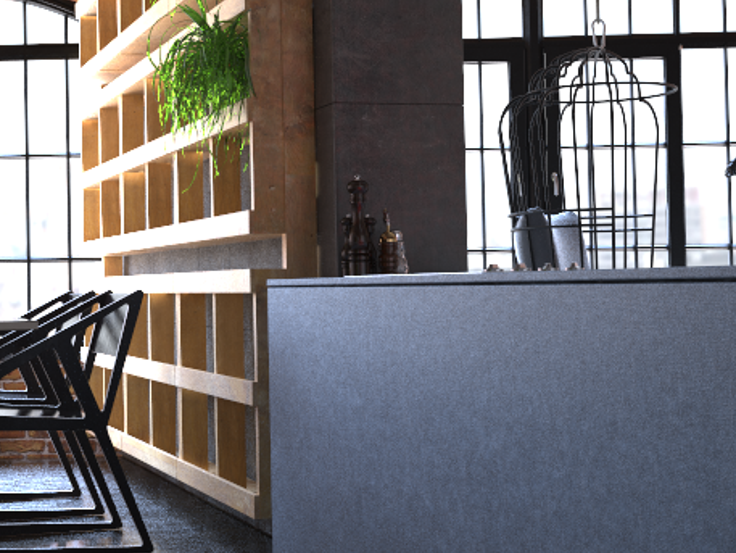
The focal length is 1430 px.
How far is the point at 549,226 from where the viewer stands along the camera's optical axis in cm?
547

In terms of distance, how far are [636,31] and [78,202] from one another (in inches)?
703

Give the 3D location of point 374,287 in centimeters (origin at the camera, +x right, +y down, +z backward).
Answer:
(1, 3, -326)

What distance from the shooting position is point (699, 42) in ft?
24.4

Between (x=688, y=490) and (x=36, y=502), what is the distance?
378 centimetres

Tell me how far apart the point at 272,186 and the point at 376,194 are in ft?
1.00

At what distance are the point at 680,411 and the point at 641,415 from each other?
0.34ft

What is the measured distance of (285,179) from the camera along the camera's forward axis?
4182mm

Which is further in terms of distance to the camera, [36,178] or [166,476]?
[36,178]

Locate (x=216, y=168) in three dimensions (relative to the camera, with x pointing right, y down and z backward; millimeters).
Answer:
(-482, -344, -4520)

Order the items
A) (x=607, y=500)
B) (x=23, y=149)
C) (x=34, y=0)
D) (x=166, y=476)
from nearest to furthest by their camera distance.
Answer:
(x=607, y=500) < (x=166, y=476) < (x=34, y=0) < (x=23, y=149)

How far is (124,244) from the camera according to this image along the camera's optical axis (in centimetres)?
578

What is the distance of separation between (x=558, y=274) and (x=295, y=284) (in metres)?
1.39

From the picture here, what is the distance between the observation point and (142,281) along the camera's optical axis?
548cm

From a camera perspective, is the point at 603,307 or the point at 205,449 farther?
the point at 205,449

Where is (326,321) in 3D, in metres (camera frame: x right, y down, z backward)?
(-0.11, 0.11, -3.56)

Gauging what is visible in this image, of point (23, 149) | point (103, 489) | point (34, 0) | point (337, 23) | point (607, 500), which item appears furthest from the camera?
point (23, 149)

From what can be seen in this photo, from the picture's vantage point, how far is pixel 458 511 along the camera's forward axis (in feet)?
9.42

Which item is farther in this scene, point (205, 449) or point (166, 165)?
point (166, 165)

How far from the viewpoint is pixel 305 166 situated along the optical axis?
13.8 feet

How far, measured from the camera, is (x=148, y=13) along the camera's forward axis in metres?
5.31

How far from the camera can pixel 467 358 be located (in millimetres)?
2819

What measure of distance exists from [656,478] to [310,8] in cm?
235
